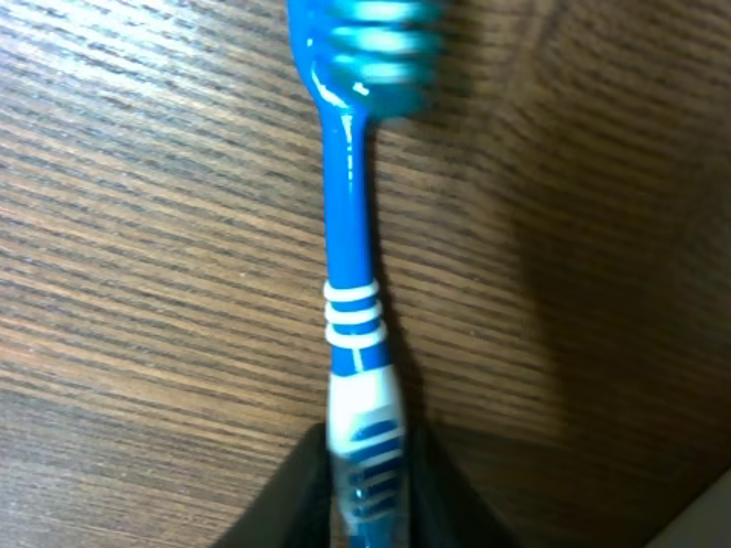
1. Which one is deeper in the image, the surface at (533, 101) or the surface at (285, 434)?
That would be the surface at (285, 434).
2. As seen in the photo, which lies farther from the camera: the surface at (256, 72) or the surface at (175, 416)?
Farther: the surface at (175, 416)
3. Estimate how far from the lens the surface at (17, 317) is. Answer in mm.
87 millimeters, roughly.
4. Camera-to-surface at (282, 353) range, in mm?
Somewhere near 90 millimeters.
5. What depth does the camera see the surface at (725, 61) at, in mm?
Estimated at 67 millimeters.
